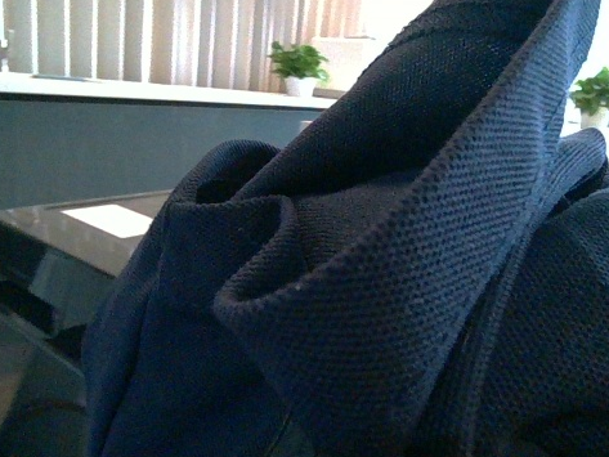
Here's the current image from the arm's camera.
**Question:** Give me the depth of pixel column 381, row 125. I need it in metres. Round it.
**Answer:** Approx. 0.09 m

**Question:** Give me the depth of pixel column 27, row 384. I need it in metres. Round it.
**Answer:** Approx. 0.53 m

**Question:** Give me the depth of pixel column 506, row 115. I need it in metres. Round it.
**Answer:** Approx. 0.07 m

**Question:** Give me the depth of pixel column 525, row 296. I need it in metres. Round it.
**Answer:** Approx. 0.07 m

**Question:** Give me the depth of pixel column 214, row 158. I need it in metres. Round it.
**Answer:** Approx. 0.12 m

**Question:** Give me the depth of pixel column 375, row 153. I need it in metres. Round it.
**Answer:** Approx. 0.09 m

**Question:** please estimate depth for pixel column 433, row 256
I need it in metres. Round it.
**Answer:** Approx. 0.06 m

